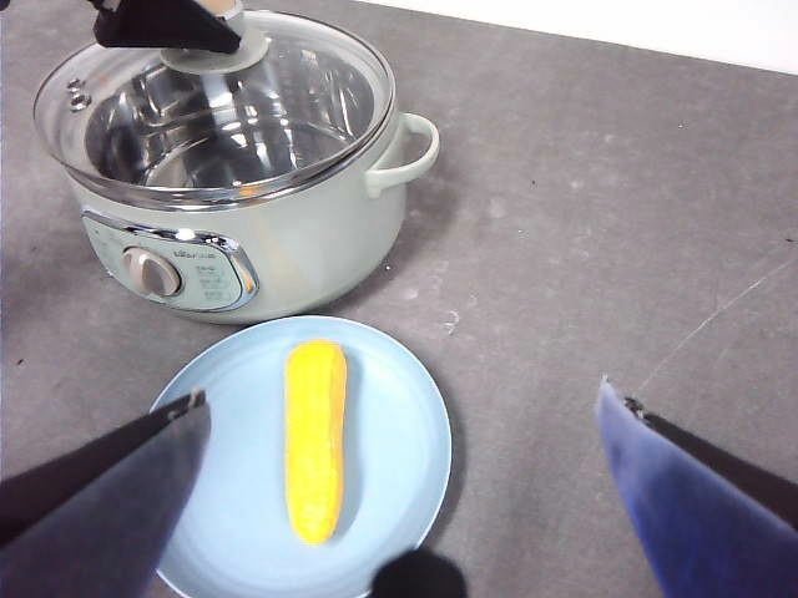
In which direction, rightward or leftward from the camera, would a sideways sweep of the smooth yellow-orange oblong corn bring it into contact with the knob?
leftward
If you nudge a selection box from the smooth yellow-orange oblong corn to the knob on this image using arrow keys, do you press right or left?
left
If the frame stays fixed, which way must the picture move to put the plate near (233, 547) in the centre, left or right?
right
Which half of the photo could be discarded by mistake without losing the part of the plate near (233, 547), right or left?
right
